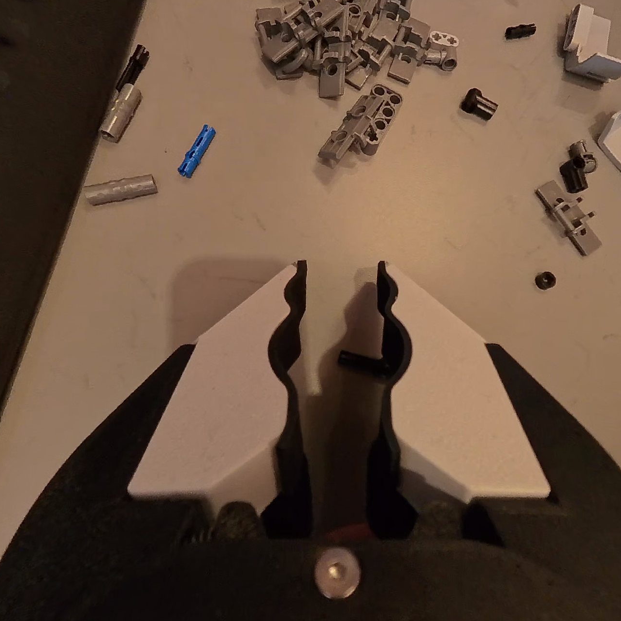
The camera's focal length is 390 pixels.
What's the camera's distance to the small black pin at (360, 359)? about 146 mm
What's the z-distance of the blue pin at (196, 151) from the camera? about 160 mm
What is the depth value of the beige table at (380, 201)? about 168 mm
